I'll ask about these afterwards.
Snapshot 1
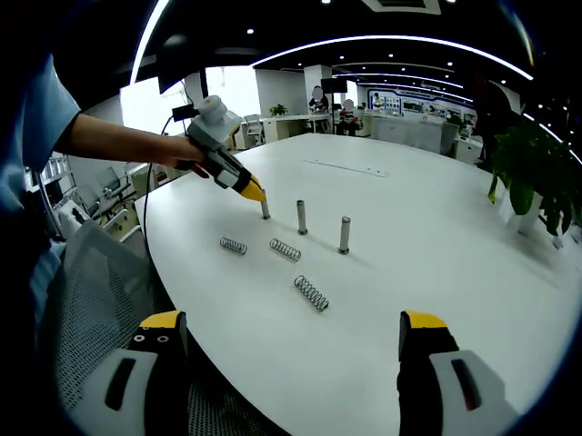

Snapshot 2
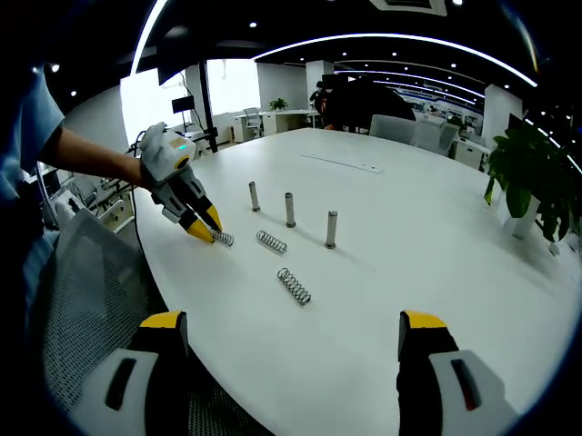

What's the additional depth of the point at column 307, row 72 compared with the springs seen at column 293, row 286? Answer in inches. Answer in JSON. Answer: {"answer_in": 170.5}
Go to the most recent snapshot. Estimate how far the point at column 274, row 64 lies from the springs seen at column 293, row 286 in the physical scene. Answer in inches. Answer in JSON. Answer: {"answer_in": 246.6}
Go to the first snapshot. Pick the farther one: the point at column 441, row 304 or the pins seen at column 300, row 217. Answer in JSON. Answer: {"answer": "pins seen at column 300, row 217"}
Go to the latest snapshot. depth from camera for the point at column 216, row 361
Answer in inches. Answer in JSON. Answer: {"answer_in": 5.7}
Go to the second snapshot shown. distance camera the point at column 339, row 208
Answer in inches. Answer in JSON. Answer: {"answer_in": 14.1}
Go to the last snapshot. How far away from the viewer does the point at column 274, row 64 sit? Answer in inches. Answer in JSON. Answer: {"answer_in": 163.6}
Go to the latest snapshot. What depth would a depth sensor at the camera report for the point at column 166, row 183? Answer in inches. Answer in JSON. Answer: {"answer_in": 9.5}
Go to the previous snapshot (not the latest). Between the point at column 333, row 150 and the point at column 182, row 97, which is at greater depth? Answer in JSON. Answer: {"answer": "point at column 182, row 97"}
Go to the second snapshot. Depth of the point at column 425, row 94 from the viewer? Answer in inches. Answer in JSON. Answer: {"answer_in": 161.3}
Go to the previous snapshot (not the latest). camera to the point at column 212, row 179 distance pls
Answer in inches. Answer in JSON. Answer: {"answer_in": 24.5}
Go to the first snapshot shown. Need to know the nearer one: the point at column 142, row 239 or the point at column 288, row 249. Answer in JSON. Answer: {"answer": "point at column 288, row 249"}
